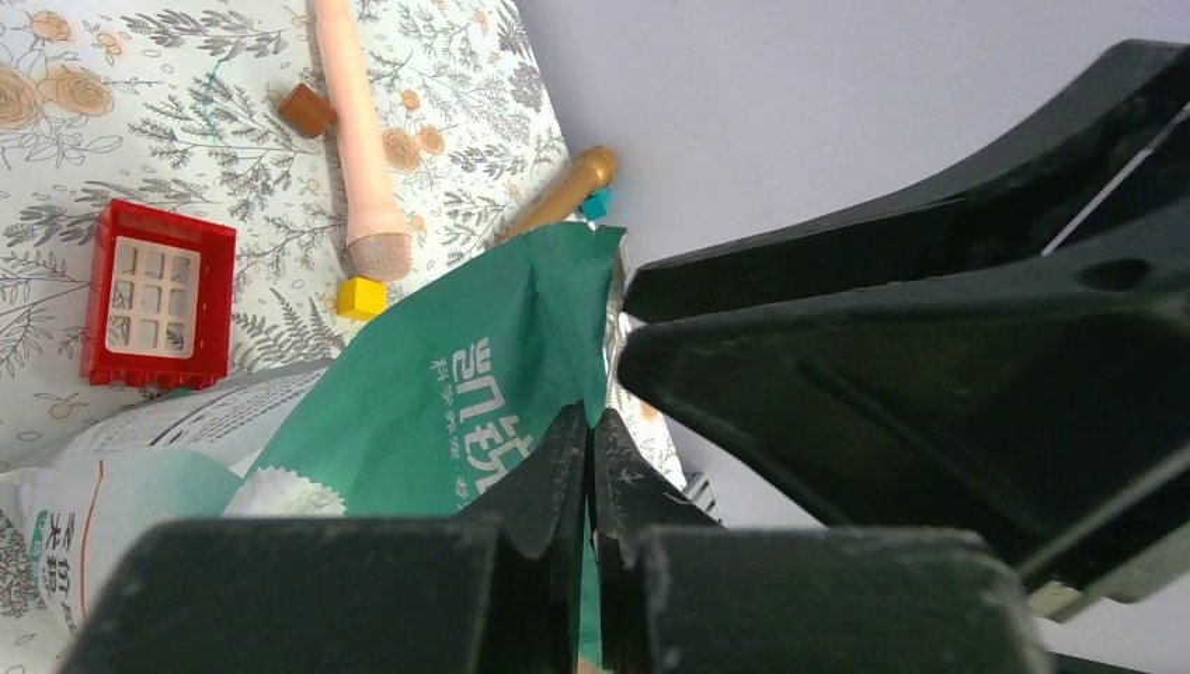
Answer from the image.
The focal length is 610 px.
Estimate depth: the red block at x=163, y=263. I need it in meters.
I'd estimate 0.373 m.
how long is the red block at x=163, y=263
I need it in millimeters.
I'd put the red block at x=163, y=263 at 99 mm.
